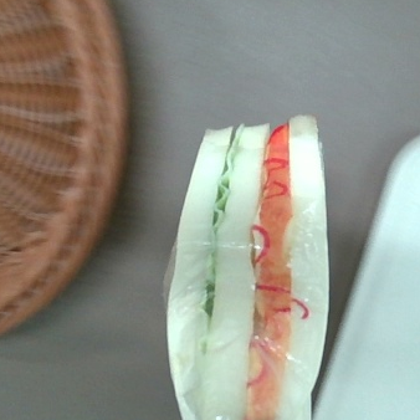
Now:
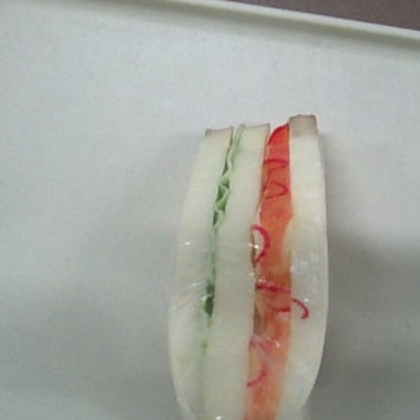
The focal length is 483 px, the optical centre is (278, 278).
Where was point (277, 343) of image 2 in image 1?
moved
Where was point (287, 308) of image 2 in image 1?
moved
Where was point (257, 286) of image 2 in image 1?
moved
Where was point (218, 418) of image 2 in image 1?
moved
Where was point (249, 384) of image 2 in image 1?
moved
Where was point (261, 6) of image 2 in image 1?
out of view
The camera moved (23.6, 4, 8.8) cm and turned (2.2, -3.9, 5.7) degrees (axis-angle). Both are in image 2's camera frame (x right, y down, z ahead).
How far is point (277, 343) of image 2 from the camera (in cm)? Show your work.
Match in image 1: it moved, so can't triangulate
Depth ≈ 14.0 cm
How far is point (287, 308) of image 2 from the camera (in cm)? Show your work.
Match in image 1: it moved, so can't triangulate
Depth ≈ 14.4 cm
